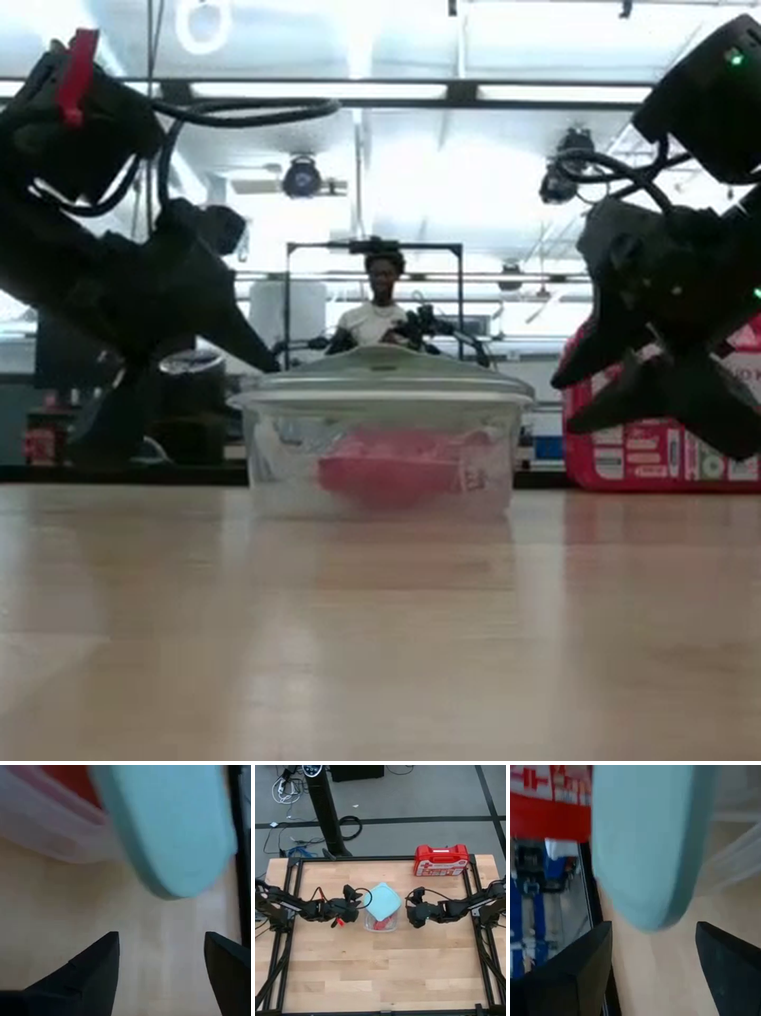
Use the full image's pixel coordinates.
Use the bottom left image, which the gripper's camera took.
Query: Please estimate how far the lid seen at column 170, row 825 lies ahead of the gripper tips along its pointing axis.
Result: 1.8 centimeters.
